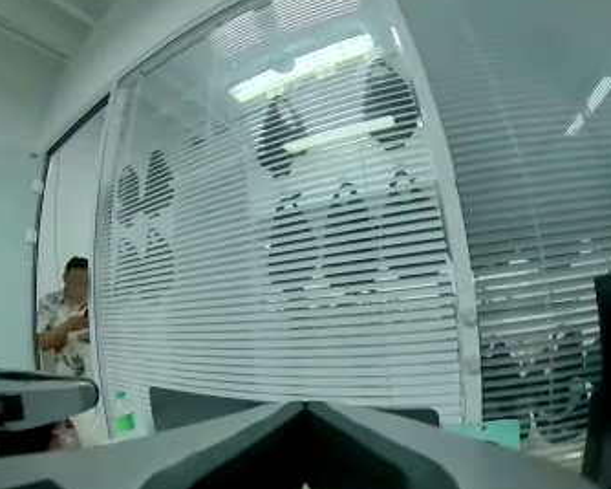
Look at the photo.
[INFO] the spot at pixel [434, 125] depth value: 54.6 cm.
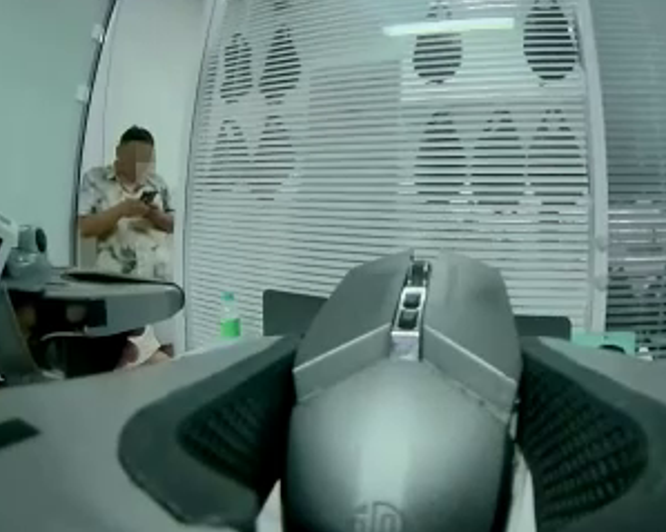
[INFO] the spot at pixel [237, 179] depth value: 105.2 cm.
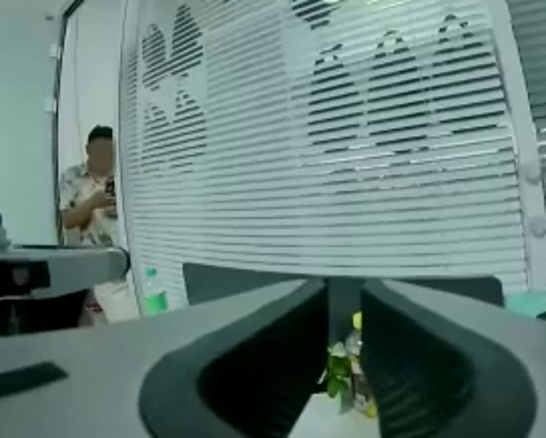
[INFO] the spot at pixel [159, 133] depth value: 98.8 cm.
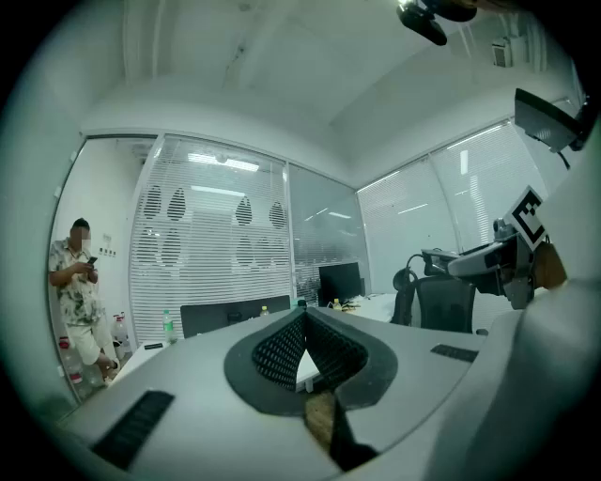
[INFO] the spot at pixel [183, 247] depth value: 79.1 cm.
